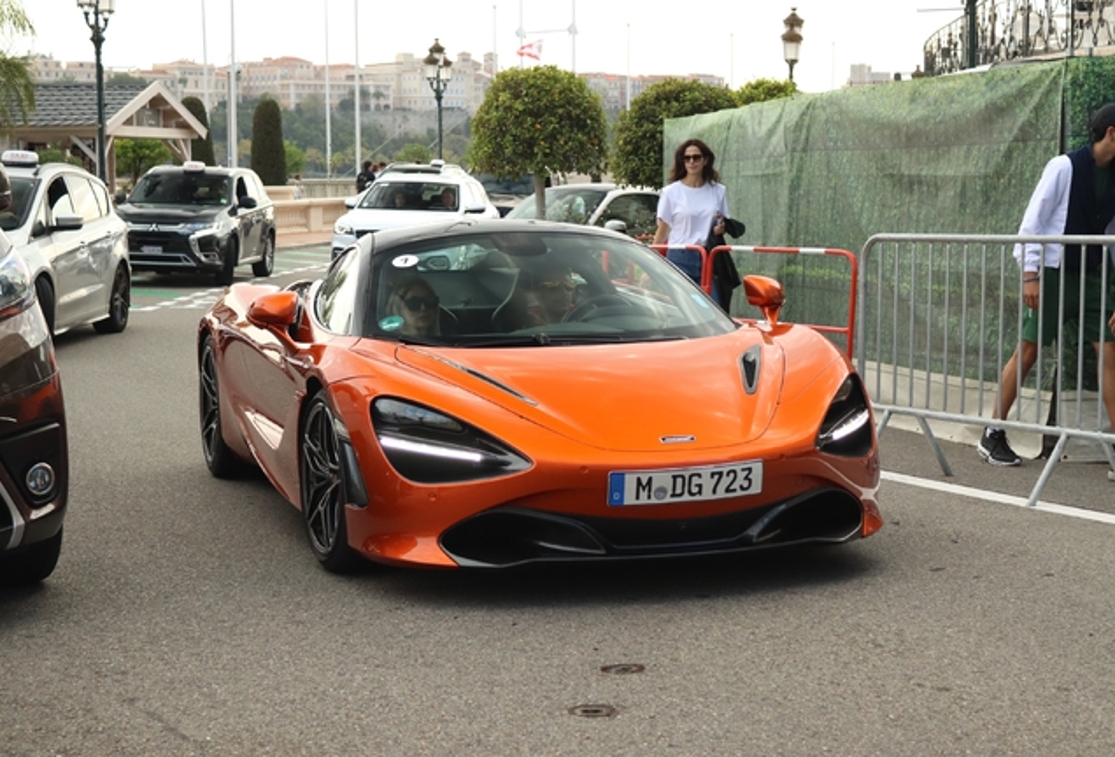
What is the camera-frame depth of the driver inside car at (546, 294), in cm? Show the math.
Opposite edges: (546, 263), (546, 325)
True span across the line of sight: about 23.4 cm
Apparent span = 325 - 263 = 62 px
Focal length: about 1790 px
Distance = focal length * true span / apparent span = 1790 * 23.4 / 62 = 675.6 cm
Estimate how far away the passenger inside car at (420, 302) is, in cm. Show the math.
Opposite edges: (403, 277), (447, 335)
True span across the line of sight: about 27.0 cm
Apparent span = sqrt((447 - 403)^2 + (335 - 277)^2) = 73 px
Distance = focal length * true span / apparent span = 1790 * 27.0 / 73 = 662.1 cm
